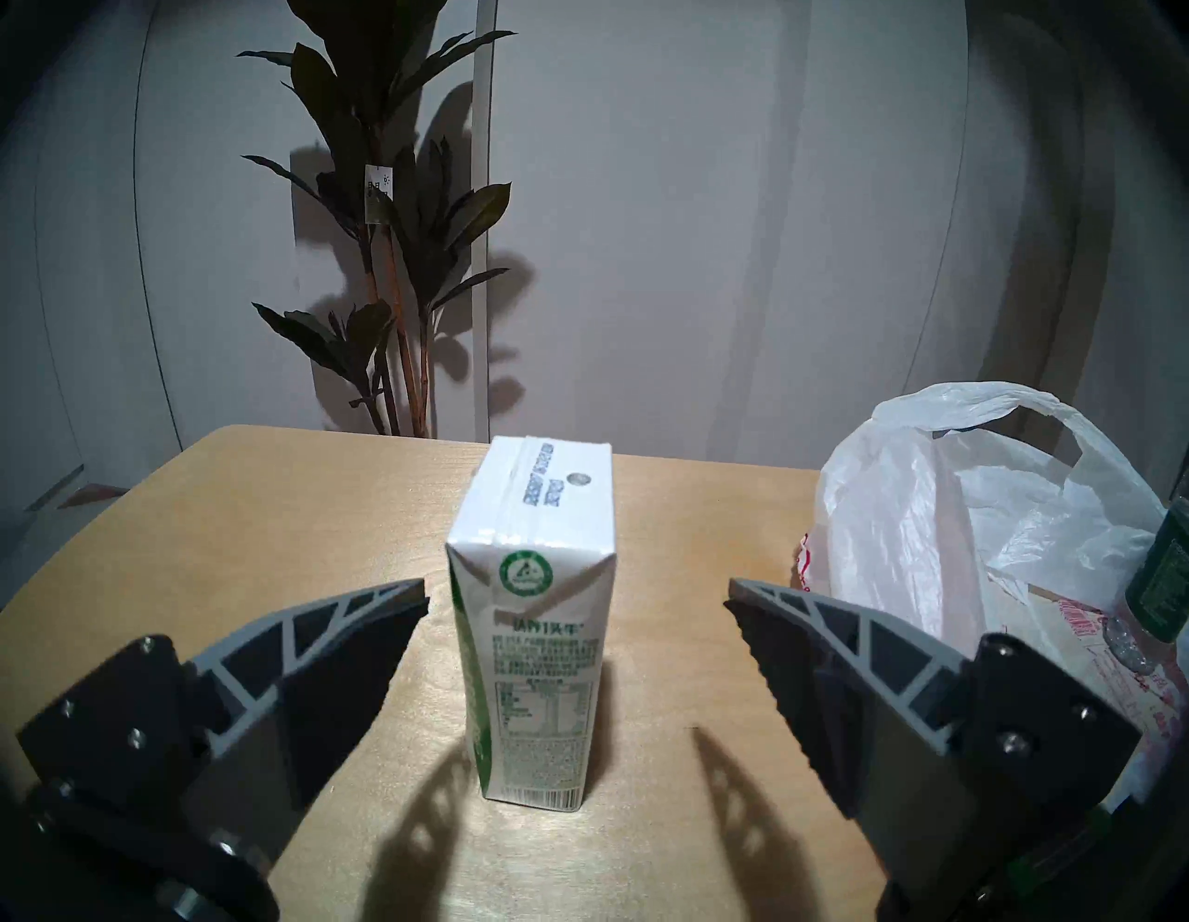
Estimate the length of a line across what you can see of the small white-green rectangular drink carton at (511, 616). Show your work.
Physical span ≈ 3.4 cm
Edge pixels: (455, 609), (605, 630)
Span in the image = √((605 − 455)² + (630 − 609)²) = 151 px
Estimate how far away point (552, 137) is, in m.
1.175
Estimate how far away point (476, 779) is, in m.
0.154
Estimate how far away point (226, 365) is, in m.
1.433
